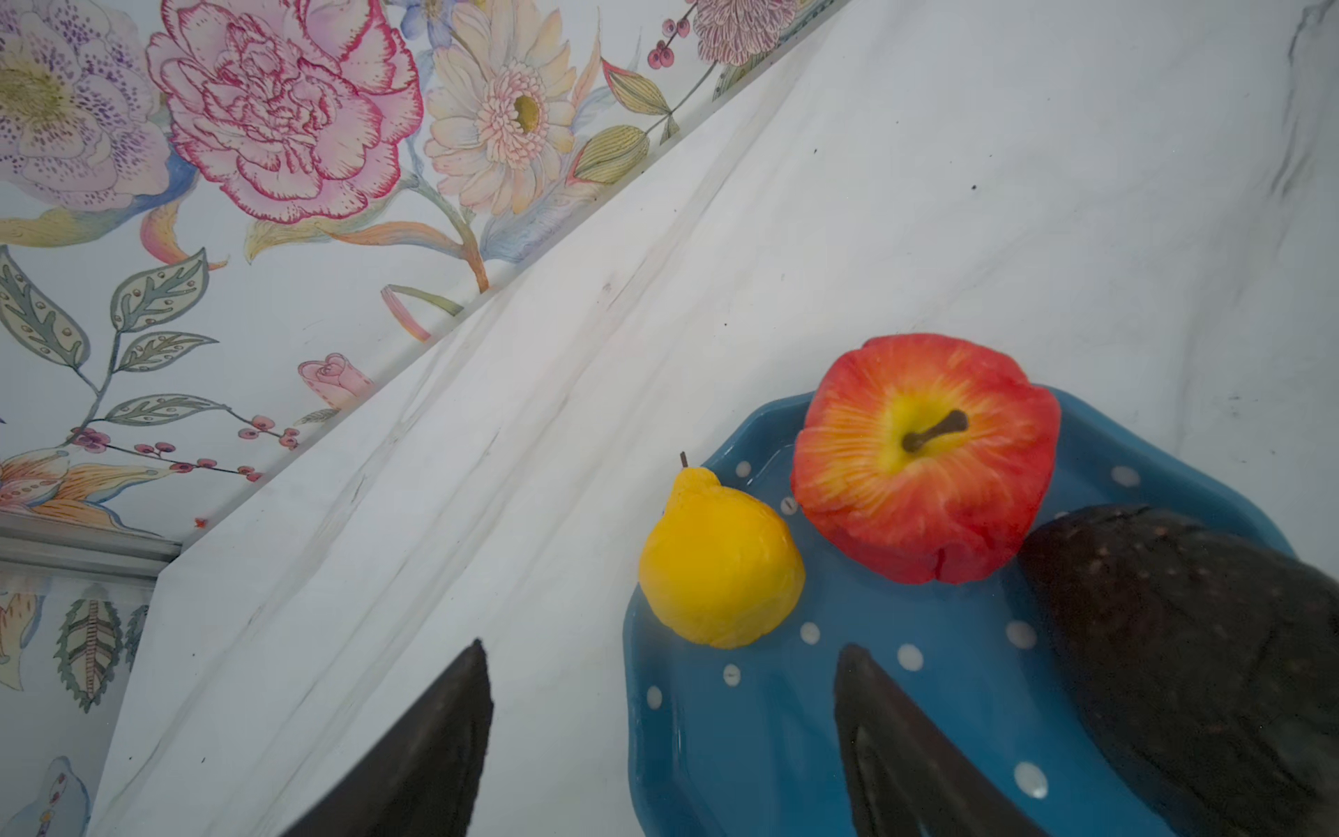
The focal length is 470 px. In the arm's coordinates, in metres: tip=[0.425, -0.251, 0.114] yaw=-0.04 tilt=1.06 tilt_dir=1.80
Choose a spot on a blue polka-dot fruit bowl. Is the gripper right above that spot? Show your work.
Blue polka-dot fruit bowl: pixel (732, 730)
Going straight down, the gripper lands at: (776, 684)
Error right in the picture ≈ -0.016 m
Error up in the picture ≈ -0.014 m
Picture right, in the arm's axes = (cos(yaw), sin(yaw)) = (cos(-0.04), sin(-0.04)) = (0.999, -0.040)
Picture up, in the arm's axes = (-sin(yaw), cos(yaw)) = (0.040, 0.999)
Move = error right · picture right + error up · picture up = -0.016 · (0.999, -0.040) + (-0.014) · (0.040, 0.999) = (-0.017, -0.013) m
New position = tip + move = (0.425, -0.251) + (-0.017, -0.013) = (0.408, -0.264) m
Length of the move = √((-0.017)² + (-0.013)²) = 0.021 m
Lined up (within 0.02 m)? 0.021 ≥ 0.02, so no
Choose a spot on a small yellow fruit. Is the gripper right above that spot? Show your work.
Small yellow fruit: pixel (722, 568)
Going straight down, the gripper lands at: (776, 684)
Error right in the picture ≈ 0.000 m
Error up in the picture ≈ 0.027 m
Picture right, in the arm's axes = (cos(yaw), sin(yaw)) = (cos(-0.04), sin(-0.04)) = (0.999, -0.040)
Picture up, in the arm's axes = (-sin(yaw), cos(yaw)) = (0.040, 0.999)
Move = error right · picture right + error up · picture up = 0.000 · (0.999, -0.040) + 0.027 · (0.040, 0.999) = (0.001, 0.027) m
New position = tip + move = (0.425, -0.251) + (0.001, 0.027) = (0.426, -0.224) m
Length of the move = √(0.001² + 0.027²) = 0.027 m
Lined up (within 0.02 m)? 0.027 ≥ 0.02, so no
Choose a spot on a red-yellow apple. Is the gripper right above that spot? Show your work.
Red-yellow apple: pixel (932, 431)
Going straight down, the gripper lands at: (776, 684)
Error right in the picture ≈ 0.062 m
Error up in the picture ≈ 0.049 m
Picture right, in the arm's axes = (cos(yaw), sin(yaw)) = (cos(-0.04), sin(-0.04)) = (0.999, -0.040)
Picture up, in the arm's axes = (-sin(yaw), cos(yaw)) = (0.040, 0.999)
Move = error right · picture right + error up · picture up = 0.062 · (0.999, -0.040) + 0.049 · (0.040, 0.999) = (0.064, 0.046) m
New position = tip + move = (0.425, -0.251) + (0.064, 0.046) = (0.489, -0.205) m
Length of the move = √(0.064² + 0.046²) = 0.079 m
Lined up (within 0.02 m)? 0.079 ≥ 0.02, so no
